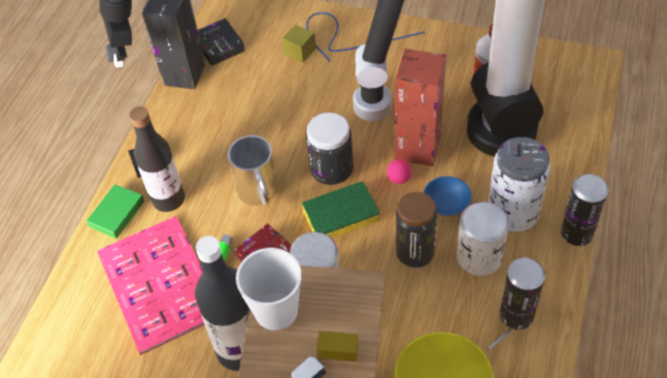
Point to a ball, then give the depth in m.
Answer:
(399, 171), 1.531 m

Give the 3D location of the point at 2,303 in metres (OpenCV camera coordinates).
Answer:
(-0.829, 0.286, 2.202)

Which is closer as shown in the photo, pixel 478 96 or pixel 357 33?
pixel 478 96

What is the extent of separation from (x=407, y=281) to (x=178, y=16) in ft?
2.039

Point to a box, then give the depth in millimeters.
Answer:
(114, 211), 1536 millimeters

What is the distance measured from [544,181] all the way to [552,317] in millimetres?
212

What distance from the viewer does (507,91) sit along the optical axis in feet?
4.848

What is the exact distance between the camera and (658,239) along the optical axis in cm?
221.1

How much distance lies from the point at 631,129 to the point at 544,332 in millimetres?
1195

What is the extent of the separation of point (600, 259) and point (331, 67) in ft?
2.922

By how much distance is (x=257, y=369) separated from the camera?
3.817ft

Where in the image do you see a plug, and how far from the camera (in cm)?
(308, 373), 114.9 cm

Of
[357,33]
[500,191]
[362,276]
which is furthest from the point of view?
[357,33]

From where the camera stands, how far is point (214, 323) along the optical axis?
1.249 m

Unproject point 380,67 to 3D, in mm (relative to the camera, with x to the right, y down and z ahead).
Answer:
(82, -210, 1542)

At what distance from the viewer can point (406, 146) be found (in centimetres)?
155.3

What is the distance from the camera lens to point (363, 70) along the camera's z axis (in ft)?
5.066

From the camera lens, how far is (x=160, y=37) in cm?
162.0

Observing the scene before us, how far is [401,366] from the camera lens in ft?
4.376

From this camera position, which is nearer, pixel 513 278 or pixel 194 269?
pixel 513 278
